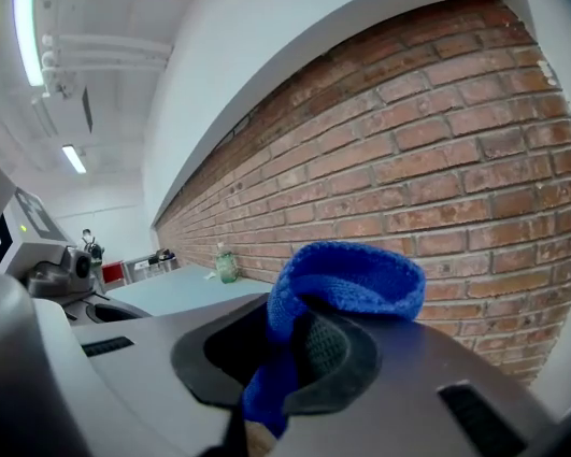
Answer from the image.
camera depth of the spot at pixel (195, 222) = 46.3 inches.
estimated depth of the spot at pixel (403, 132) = 10.9 inches.
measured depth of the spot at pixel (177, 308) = 22.8 inches.
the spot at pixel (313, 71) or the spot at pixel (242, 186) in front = The spot at pixel (313, 71).
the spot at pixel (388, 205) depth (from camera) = 13.4 inches.
